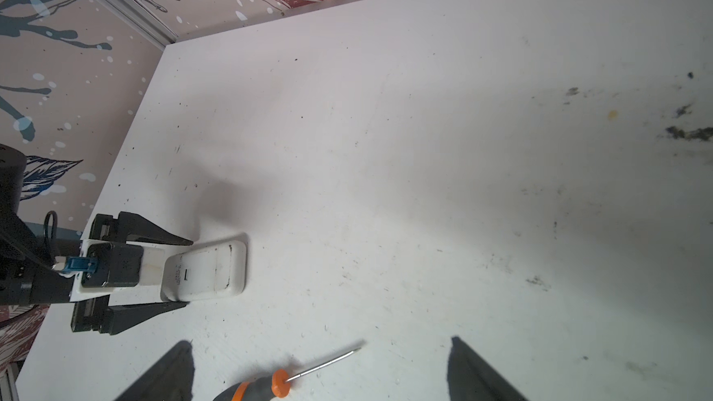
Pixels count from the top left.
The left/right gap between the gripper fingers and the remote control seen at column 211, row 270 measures 120 millimeters left.
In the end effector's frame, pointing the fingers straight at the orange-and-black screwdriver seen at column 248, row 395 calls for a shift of 59 millimeters left and 154 millimeters down.
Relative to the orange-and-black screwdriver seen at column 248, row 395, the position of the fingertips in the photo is higher.
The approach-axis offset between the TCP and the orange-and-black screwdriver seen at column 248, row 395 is 74 millimeters.
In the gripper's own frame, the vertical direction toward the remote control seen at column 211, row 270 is down.
